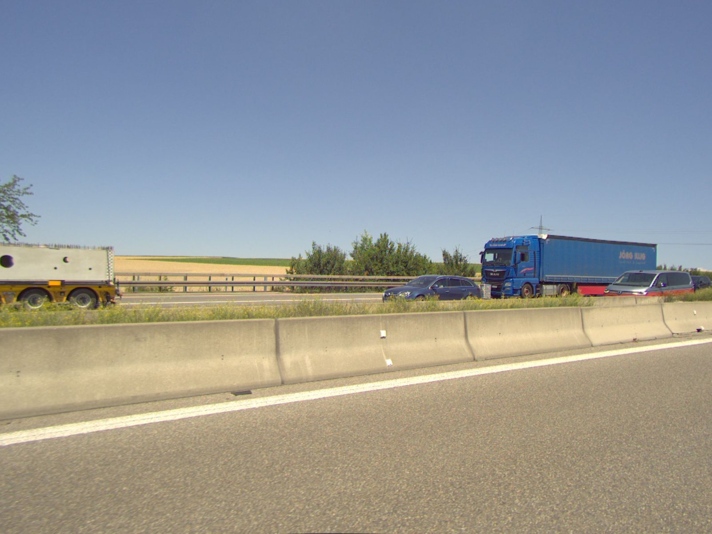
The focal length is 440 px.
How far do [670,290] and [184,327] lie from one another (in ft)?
66.5

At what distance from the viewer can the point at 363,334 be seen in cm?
650

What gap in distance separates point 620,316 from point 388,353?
6.93 m

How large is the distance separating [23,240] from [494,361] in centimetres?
1468

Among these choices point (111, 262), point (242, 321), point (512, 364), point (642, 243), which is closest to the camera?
point (242, 321)

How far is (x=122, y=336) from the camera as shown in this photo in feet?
15.6

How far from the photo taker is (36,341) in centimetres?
432

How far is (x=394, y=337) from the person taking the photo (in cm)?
684

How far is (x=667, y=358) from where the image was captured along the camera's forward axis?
7.97 m

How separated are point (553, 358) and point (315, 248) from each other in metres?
26.1

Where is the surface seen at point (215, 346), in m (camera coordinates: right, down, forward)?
(-1.72, 0.94, 5.29)

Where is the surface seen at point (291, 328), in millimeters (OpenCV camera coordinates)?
(-871, 798, 5863)

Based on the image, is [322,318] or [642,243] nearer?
[322,318]

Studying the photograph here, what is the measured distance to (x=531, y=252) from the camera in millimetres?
27638

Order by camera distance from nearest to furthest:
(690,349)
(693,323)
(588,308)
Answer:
(690,349) → (588,308) → (693,323)

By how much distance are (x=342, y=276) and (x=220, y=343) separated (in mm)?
27467

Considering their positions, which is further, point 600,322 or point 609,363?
point 600,322

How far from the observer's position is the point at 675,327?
1160 cm

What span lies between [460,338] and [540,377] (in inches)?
63.4

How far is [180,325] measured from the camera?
5095 mm

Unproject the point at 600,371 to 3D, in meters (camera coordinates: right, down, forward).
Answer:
(3.65, 1.51, 6.72)

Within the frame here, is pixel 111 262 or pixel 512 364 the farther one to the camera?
pixel 111 262

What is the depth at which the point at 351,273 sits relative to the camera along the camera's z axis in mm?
30286
